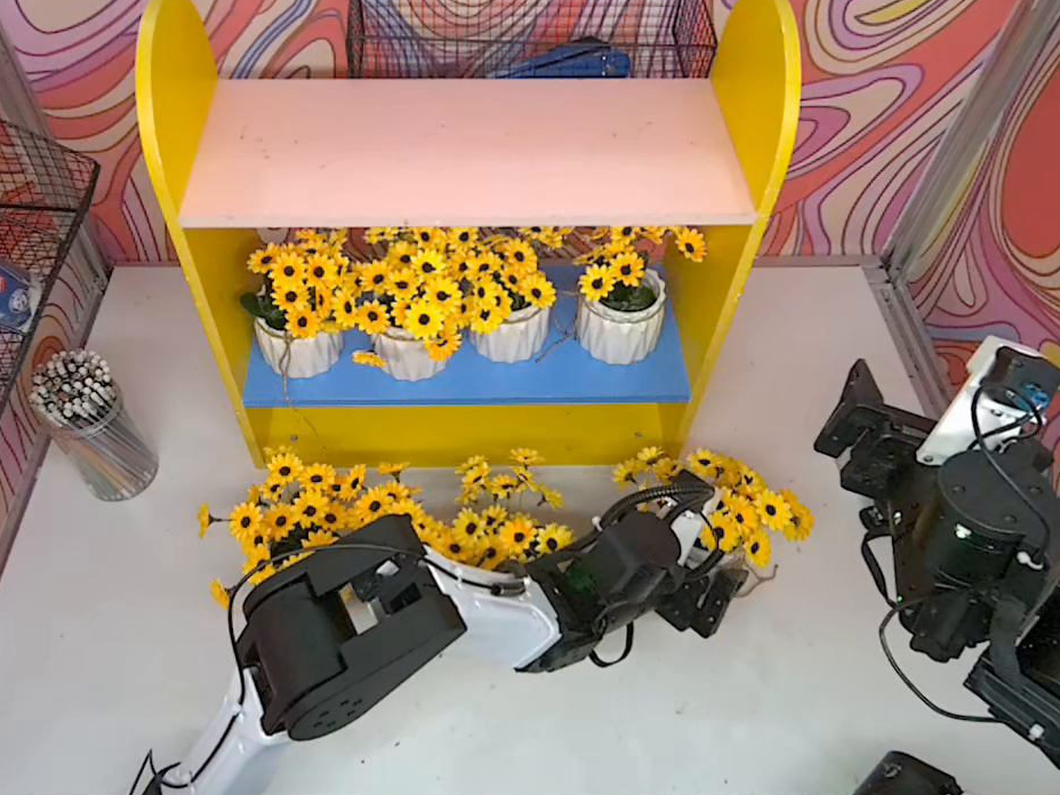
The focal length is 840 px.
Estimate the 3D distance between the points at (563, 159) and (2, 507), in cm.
78.7
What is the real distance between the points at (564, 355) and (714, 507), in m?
0.244
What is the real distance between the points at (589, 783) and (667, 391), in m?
0.398
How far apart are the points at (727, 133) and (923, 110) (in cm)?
47.8
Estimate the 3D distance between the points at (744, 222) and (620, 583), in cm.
32.4
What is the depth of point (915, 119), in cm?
108.7
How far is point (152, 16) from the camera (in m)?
0.656
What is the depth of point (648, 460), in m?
0.902
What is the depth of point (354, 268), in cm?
84.5
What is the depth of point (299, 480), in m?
0.817
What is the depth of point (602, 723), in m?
0.830
